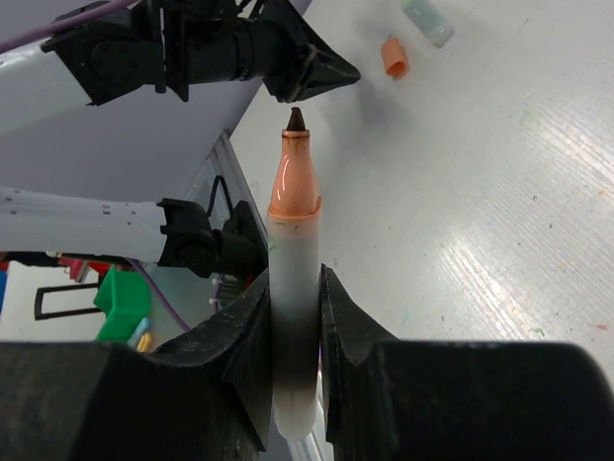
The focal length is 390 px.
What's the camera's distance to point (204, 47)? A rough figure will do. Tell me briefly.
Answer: Roughly 345 mm from the viewpoint.
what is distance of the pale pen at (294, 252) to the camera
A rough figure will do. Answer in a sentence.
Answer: That's 105 mm.
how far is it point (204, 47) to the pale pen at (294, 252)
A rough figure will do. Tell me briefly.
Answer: approx 306 mm
